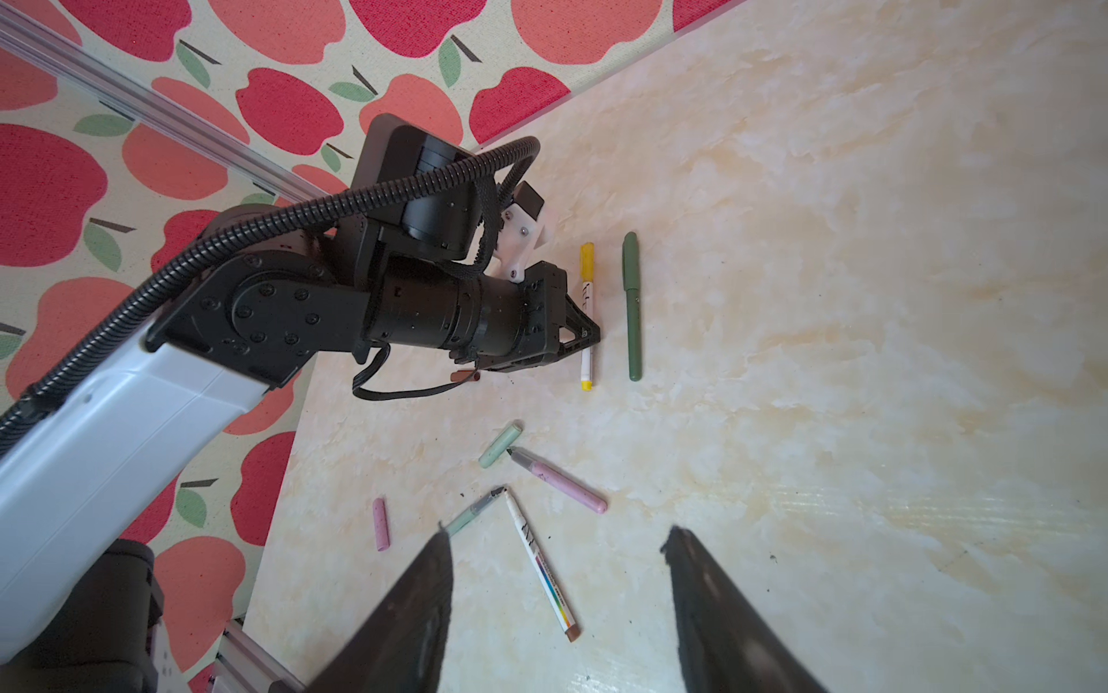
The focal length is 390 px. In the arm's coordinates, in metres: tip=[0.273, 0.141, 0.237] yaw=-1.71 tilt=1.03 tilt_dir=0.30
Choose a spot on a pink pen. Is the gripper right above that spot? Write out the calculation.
Pink pen: at (564, 486)
Going straight down, the gripper lands at: (749, 527)
Offset right in the picture ≈ -0.147 m
Offset up in the picture ≈ 0.030 m
Picture right, in the arm's axes = (cos(yaw), sin(yaw)) = (cos(-1.71), sin(-1.71)) = (-0.139, -0.990)
Picture up, in the arm's axes = (-sin(yaw), cos(yaw)) = (0.990, -0.139)
Move = offset right × picture right + offset up × picture up = -0.147 × (-0.139, -0.990) + 0.030 × (0.990, -0.139) = (0.050, 0.141) m
Goal = tip + move = (0.273, 0.141) + (0.050, 0.141) = (0.323, 0.282) m
Distance to move = √(0.050² + 0.141²) = 0.150 m
Lined up (within 0.02 m)? 0.150 ≥ 0.02, so no
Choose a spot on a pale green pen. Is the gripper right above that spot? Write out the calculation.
Pale green pen: at (473, 513)
Going straight down, the gripper lands at: (749, 527)
Offset right in the picture ≈ -0.259 m
Offset up in the picture ≈ 0.011 m
Picture right, in the arm's axes = (cos(yaw), sin(yaw)) = (cos(-1.71), sin(-1.71)) = (-0.139, -0.990)
Picture up, in the arm's axes = (-sin(yaw), cos(yaw)) = (0.990, -0.139)
Move = offset right × picture right + offset up × picture up = -0.259 × (-0.139, -0.990) + 0.011 × (0.990, -0.139) = (0.047, 0.255) m
Goal = tip + move = (0.273, 0.141) + (0.047, 0.255) = (0.320, 0.396) m
Distance to move = √(0.047² + 0.255²) = 0.259 m
Lined up (within 0.02 m)? 0.259 ≥ 0.02, so no
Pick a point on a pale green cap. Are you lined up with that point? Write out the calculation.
Pale green cap: at (500, 446)
Going straight down, the gripper lands at: (749, 527)
Offset right in the picture ≈ -0.224 m
Offset up in the picture ≈ 0.071 m
Picture right, in the arm's axes = (cos(yaw), sin(yaw)) = (cos(-1.71), sin(-1.71)) = (-0.139, -0.990)
Picture up, in the arm's axes = (-sin(yaw), cos(yaw)) = (0.990, -0.139)
Move = offset right × picture right + offset up × picture up = -0.224 × (-0.139, -0.990) + 0.071 × (0.990, -0.139) = (0.101, 0.212) m
Goal = tip + move = (0.273, 0.141) + (0.101, 0.212) = (0.374, 0.353) m
Distance to move = √(0.101² + 0.212²) = 0.235 m
Lined up (within 0.02 m)? 0.235 ≥ 0.02, so no
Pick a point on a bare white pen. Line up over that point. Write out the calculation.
Bare white pen: at (541, 564)
Going straight down, the gripper lands at: (749, 527)
Offset right in the picture ≈ -0.174 m
Offset up in the picture ≈ -0.028 m
Picture right, in the arm's axes = (cos(yaw), sin(yaw)) = (cos(-1.71), sin(-1.71)) = (-0.139, -0.990)
Picture up, in the arm's axes = (-sin(yaw), cos(yaw)) = (0.990, -0.139)
Move = offset right × picture right + offset up × picture up = -0.174 × (-0.139, -0.990) + (-0.028) × (0.990, -0.139) = (-0.004, 0.176) m
Goal = tip + move = (0.273, 0.141) + (-0.004, 0.176) = (0.269, 0.317) m
Distance to move = √((-0.004)² + 0.176²) = 0.176 m
Lined up already (within 0.02 m)? 0.176 ≥ 0.02, so no
